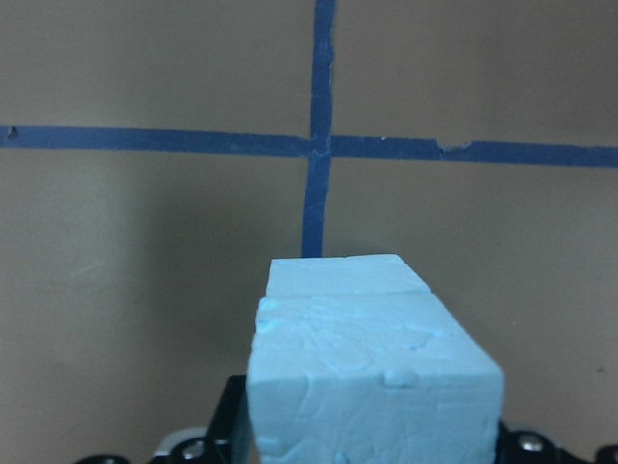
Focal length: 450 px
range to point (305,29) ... 8 inches
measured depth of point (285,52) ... 8 inches
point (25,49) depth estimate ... 8 inches
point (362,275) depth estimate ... 7 inches
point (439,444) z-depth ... 4 inches
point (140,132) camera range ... 8 inches
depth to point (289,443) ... 4 inches
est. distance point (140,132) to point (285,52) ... 3 inches
